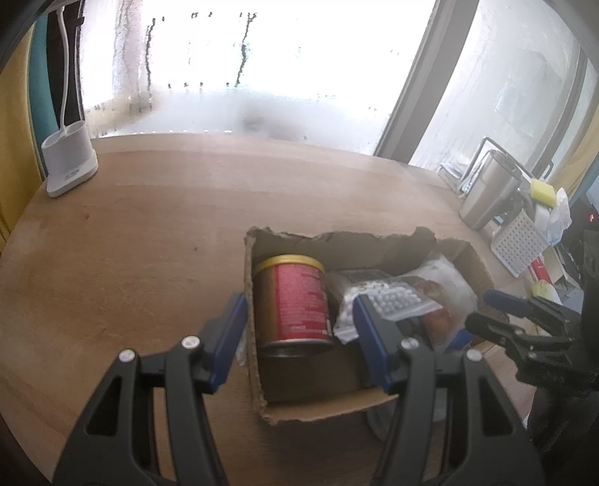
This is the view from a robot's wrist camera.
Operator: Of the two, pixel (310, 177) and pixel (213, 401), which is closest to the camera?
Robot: pixel (213, 401)
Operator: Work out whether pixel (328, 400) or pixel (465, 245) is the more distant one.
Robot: pixel (465, 245)
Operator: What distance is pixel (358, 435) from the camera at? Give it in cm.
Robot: 13.5cm
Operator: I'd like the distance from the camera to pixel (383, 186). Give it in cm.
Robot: 39.0cm
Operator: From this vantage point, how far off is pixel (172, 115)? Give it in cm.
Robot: 37.2cm
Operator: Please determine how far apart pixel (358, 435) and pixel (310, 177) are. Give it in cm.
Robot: 33.5cm
